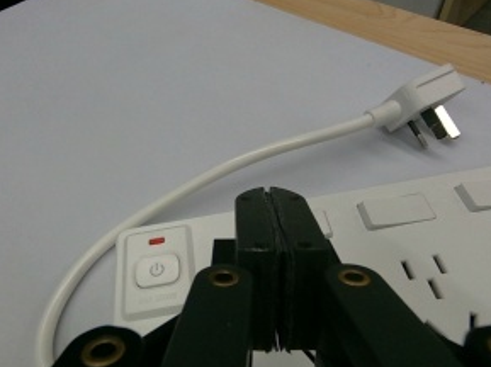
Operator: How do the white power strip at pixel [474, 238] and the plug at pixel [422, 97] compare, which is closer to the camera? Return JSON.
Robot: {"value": "white power strip"}
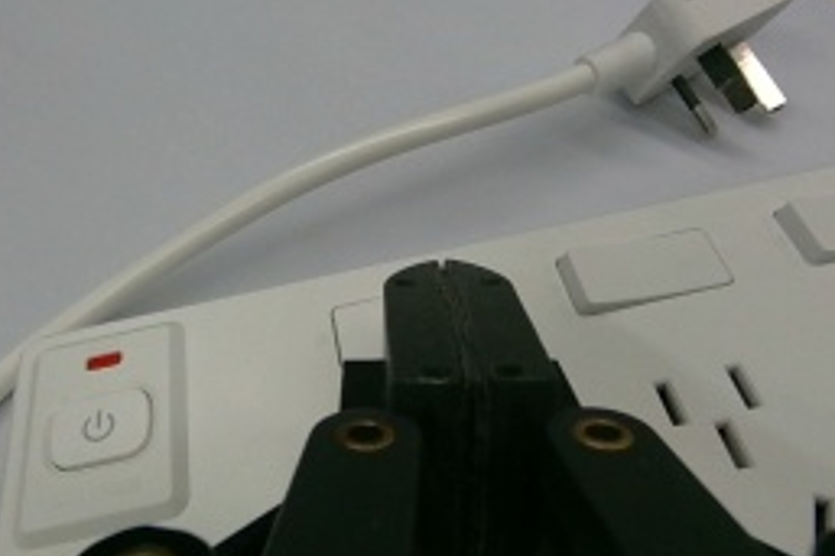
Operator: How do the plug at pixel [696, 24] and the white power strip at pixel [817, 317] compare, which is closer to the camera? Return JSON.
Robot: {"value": "white power strip"}
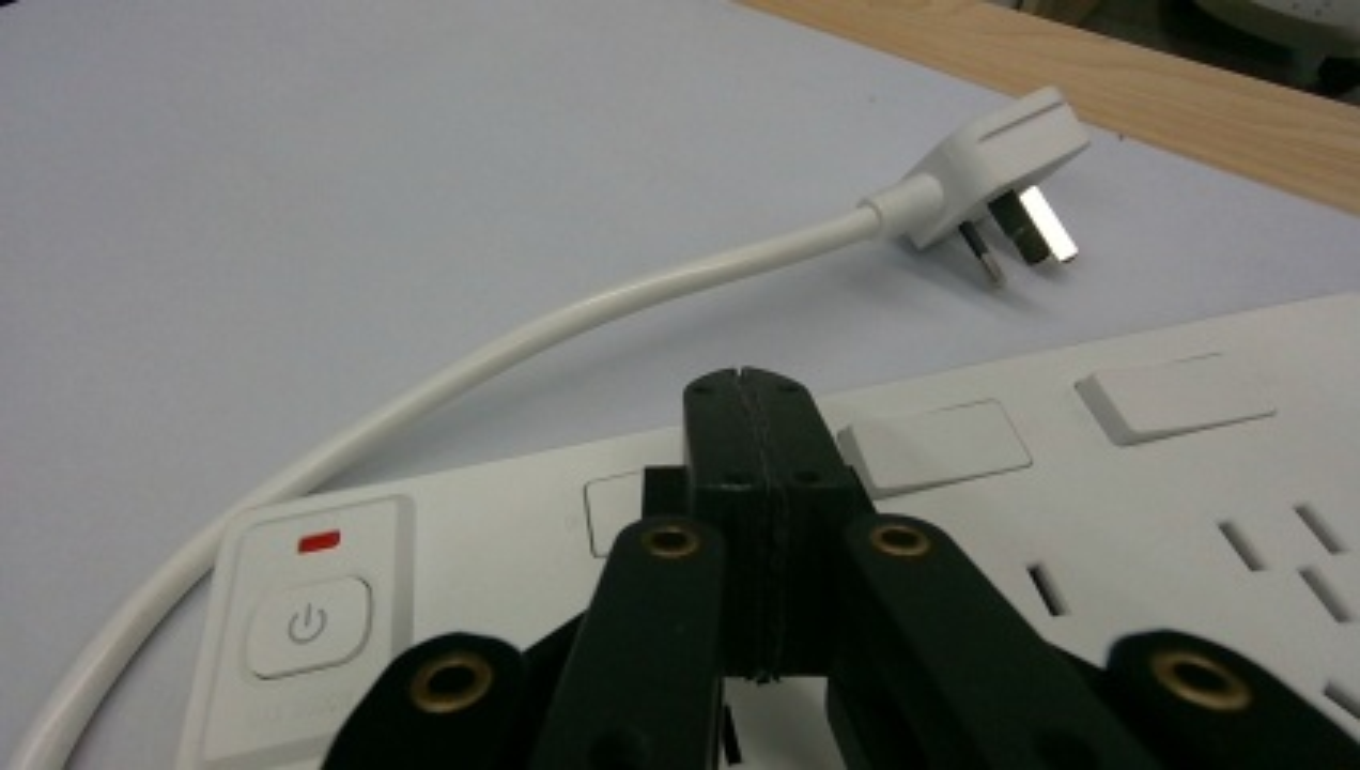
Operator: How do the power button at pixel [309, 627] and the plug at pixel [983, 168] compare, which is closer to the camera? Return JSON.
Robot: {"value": "power button"}
